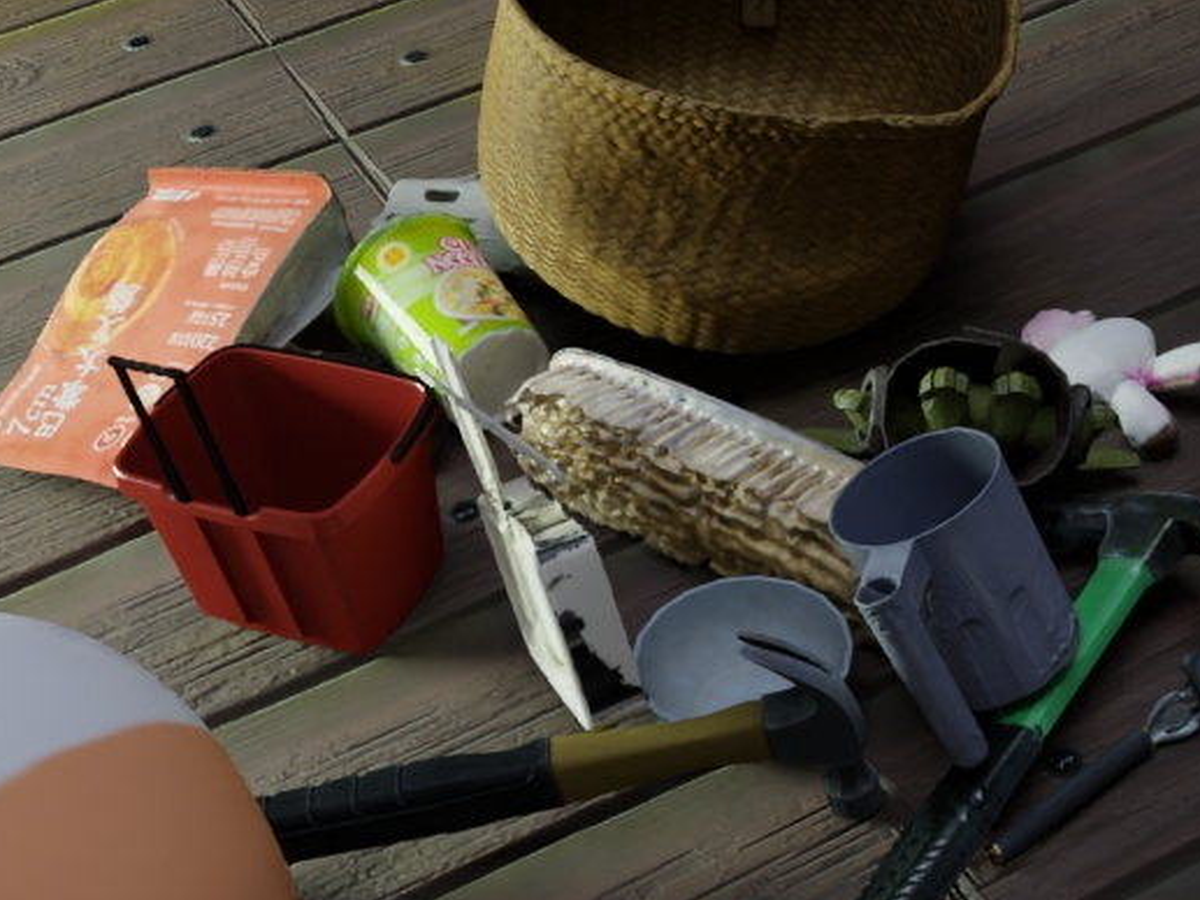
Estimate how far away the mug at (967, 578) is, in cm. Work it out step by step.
Edge pixels: (850, 482), (987, 758)
Real size ≈ 13.9 cm
Size in pixels = √((987 − 850)² + (758 − 482)²) = 308 px
Focal length ≈ 2130 px
Distance = focal length × real size / size in pixels = 2130 × 13.9 / 308 = 96.1 cm
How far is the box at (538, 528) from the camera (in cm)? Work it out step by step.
Edge pixels: (445, 343), (585, 730)
Real size ≈ 19.4 cm
Size in pixels = √((585 − 445)² + (730 − 343)²) = 412 px
Distance = focal length × real size / size in pixels = 2130 × 19.4 / 412 = 100.3 cm
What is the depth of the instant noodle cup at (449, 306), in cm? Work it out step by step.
Edge pixels: (360, 240), (524, 384)
Real size ≈ 12.7 cm
Size in pixels = √((524 − 360)² + (384 − 240)²) = 218 px
Distance = focal length × real size / size in pixels = 2130 × 12.7 / 218 = 124.1 cm
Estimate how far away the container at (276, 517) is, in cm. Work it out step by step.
Edge pixels: (116, 485), (436, 485)
Real size ≈ 16.2 cm
Size in pixels = 436 − 116 = 320 px
Distance = focal length × real size / size in pixels = 2130 × 16.2 / 320 = 107.8 cm
